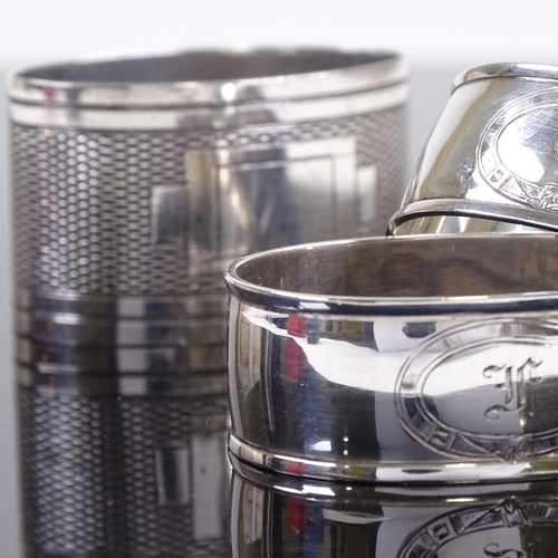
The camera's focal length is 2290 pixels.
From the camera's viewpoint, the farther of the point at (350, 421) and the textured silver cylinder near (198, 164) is the textured silver cylinder near (198, 164).
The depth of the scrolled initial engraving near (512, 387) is 218 millimeters.
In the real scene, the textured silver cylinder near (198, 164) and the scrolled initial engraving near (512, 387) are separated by 73 millimeters, point to point.
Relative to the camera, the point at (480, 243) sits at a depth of 244 millimeters.
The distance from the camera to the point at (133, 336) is 280 millimeters.
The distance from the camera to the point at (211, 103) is 279 millimeters.
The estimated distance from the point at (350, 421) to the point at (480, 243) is 34 millimeters.
